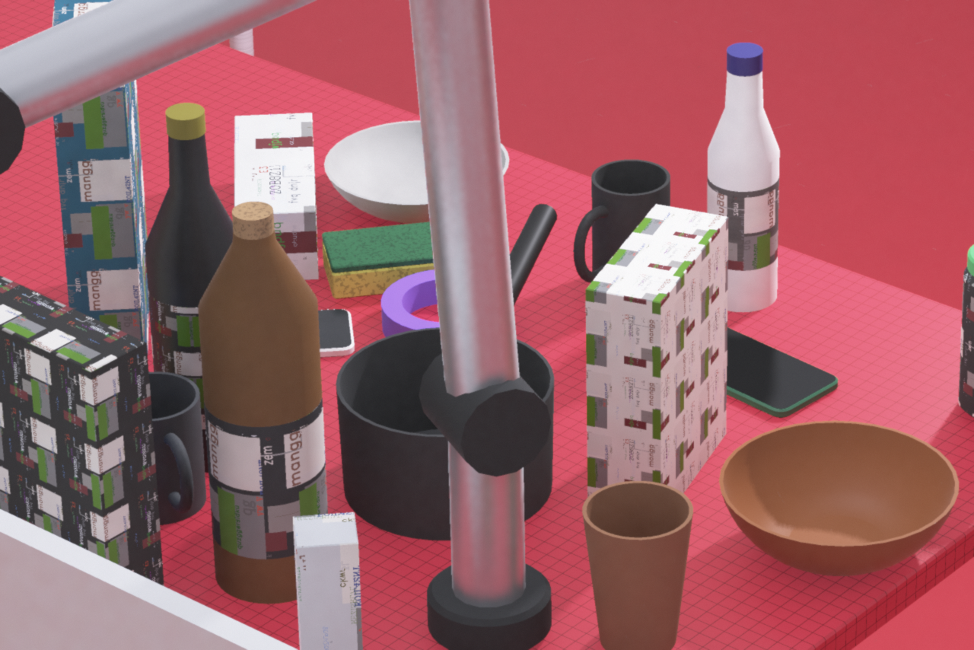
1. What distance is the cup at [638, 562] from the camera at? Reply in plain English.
Somewhere near 285 cm.
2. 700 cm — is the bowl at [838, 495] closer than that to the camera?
yes
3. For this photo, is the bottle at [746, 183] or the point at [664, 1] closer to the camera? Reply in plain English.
The bottle at [746, 183] is nearer the lens.
